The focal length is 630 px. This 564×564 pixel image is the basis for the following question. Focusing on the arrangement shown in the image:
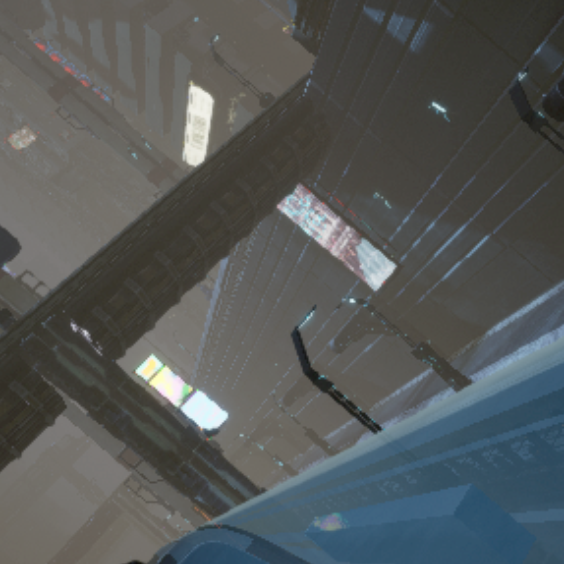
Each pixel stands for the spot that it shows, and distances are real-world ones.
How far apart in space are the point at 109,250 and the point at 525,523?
14489 mm

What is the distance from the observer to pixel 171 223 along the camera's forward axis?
2138 cm

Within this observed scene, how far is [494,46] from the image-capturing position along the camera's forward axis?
59.5ft

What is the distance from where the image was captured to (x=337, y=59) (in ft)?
73.5

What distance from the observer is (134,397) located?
19.5m

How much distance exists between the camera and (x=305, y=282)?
35.6 meters

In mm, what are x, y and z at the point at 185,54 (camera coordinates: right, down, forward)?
(-6854, -16679, 49368)

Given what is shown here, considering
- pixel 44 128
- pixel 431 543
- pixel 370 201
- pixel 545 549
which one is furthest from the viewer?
pixel 44 128

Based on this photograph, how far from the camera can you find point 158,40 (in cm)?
5016

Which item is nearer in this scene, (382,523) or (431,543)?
(431,543)

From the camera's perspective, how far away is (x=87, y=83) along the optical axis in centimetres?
6030

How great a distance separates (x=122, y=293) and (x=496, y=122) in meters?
12.8

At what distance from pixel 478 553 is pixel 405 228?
24816 millimetres

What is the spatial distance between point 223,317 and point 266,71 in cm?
1927

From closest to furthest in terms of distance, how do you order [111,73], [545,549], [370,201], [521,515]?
[545,549] < [521,515] < [370,201] < [111,73]

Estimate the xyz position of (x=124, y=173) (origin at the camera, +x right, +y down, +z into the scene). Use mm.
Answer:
(-17963, -12277, 77218)

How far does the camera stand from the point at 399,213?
85.1ft

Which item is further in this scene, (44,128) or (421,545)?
(44,128)

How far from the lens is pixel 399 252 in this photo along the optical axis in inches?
1078

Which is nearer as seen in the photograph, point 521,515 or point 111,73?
point 521,515

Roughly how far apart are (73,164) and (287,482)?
5162cm

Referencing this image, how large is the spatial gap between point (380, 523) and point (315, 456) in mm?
47301

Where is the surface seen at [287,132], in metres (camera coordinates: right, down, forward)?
(0.34, -5.49, 24.20)
